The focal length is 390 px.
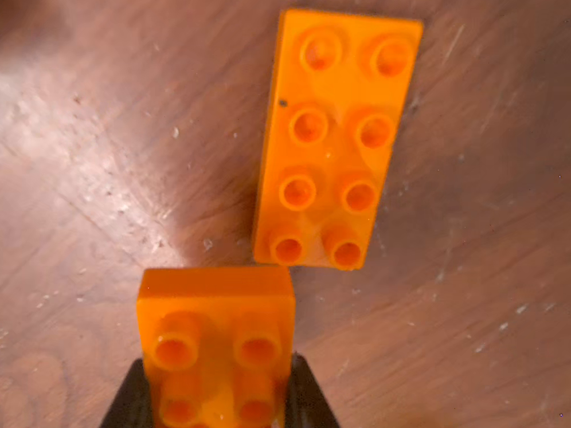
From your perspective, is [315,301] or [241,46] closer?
[241,46]

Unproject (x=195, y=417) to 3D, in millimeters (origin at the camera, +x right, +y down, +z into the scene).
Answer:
(-20, 40, 85)

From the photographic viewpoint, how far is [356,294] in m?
0.134

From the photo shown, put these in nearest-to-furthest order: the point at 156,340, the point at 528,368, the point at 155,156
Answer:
the point at 156,340
the point at 155,156
the point at 528,368

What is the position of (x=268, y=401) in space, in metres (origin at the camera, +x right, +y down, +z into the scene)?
(-0.005, 0.036, 0.086)

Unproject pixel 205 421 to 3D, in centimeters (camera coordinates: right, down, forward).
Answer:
(-1.9, 4.2, 9.0)

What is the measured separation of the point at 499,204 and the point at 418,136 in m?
0.035

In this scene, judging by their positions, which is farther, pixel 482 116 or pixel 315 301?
pixel 315 301

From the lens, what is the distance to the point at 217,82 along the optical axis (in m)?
0.094

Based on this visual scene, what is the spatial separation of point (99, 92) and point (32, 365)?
9.6 centimetres

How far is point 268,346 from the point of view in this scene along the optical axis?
0.084 m

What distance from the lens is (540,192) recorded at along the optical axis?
12.6 cm

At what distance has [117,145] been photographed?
0.097 m

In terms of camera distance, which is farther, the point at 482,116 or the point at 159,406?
the point at 482,116

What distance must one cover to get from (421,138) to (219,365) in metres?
0.076

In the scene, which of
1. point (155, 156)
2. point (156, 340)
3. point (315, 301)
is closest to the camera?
point (156, 340)

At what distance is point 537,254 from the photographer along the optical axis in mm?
138

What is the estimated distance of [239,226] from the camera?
0.377 feet

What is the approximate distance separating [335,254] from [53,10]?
9.2 centimetres

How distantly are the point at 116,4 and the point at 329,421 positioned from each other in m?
0.094

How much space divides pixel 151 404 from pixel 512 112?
0.114m

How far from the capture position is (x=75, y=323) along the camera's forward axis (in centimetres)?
12.3

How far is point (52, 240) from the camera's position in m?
0.107
